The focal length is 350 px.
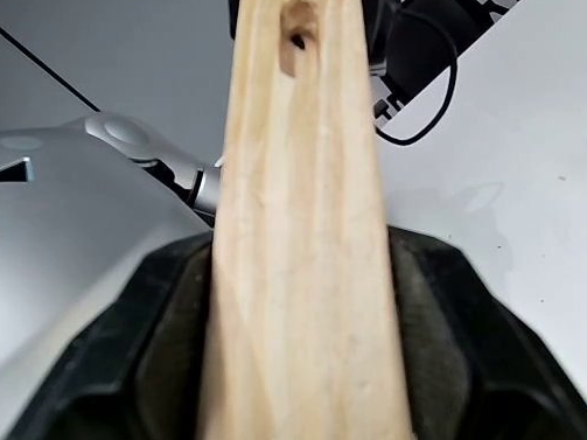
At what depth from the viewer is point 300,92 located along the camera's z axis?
9.5cm

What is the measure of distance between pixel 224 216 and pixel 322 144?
30 millimetres

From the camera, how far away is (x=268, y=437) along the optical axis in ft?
0.213

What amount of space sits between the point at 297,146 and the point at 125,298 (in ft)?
0.172

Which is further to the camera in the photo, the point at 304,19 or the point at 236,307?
the point at 304,19

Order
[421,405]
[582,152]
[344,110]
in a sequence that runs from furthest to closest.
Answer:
1. [582,152]
2. [344,110]
3. [421,405]

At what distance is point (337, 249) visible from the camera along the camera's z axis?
7.8 cm

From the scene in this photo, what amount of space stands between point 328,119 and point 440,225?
30.7cm

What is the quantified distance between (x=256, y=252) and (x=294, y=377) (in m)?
0.027

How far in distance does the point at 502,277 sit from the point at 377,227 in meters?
0.233

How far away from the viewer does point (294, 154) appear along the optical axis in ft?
0.290

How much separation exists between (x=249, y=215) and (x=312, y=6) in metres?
0.066

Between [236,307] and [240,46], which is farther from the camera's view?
[240,46]

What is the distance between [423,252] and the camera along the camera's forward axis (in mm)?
70

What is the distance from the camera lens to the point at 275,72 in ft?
0.320

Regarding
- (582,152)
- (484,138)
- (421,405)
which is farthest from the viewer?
(484,138)

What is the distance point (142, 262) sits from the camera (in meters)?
0.068

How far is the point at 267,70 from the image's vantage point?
0.098 metres

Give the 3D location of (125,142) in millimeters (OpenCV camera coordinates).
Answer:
(-158, -72, 332)

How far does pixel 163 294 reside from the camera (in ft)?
0.199

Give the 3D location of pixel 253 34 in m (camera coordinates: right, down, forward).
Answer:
(-0.011, -0.053, 0.102)

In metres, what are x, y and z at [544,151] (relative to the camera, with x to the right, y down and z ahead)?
(0.223, -0.061, 0.320)

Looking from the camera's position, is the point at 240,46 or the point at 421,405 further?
the point at 240,46
